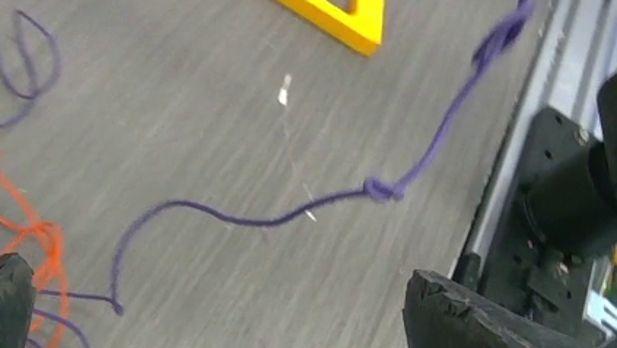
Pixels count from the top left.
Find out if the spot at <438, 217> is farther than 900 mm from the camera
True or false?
false
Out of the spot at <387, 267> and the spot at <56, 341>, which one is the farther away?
the spot at <387, 267>
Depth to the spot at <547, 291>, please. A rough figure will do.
roughly 418 mm
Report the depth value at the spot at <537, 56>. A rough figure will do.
roughly 555 mm
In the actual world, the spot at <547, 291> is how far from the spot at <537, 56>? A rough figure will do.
roughly 224 mm
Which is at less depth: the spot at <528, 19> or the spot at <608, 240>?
the spot at <608, 240>
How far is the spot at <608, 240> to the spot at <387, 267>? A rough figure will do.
roughly 140 mm
